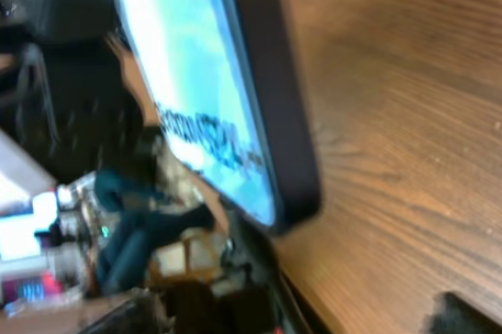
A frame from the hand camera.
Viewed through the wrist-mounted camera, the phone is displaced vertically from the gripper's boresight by 69 millimeters up.
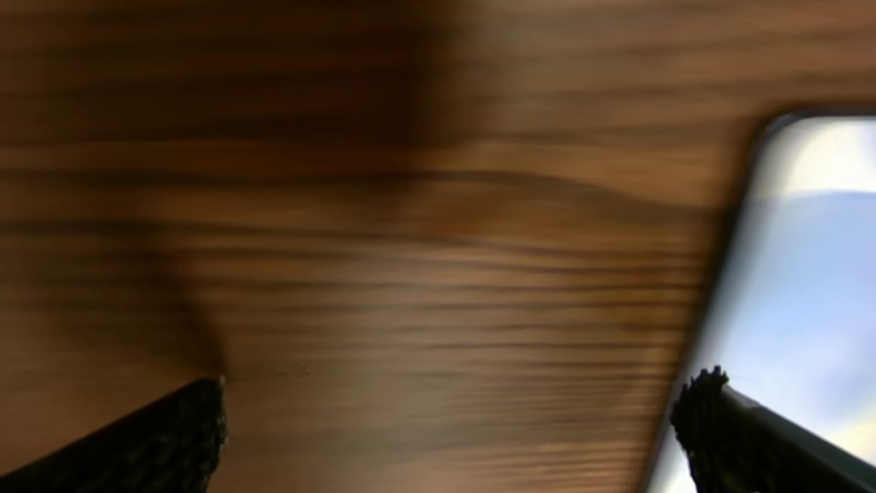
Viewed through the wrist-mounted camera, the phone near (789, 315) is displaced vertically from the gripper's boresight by 8 millimeters up.
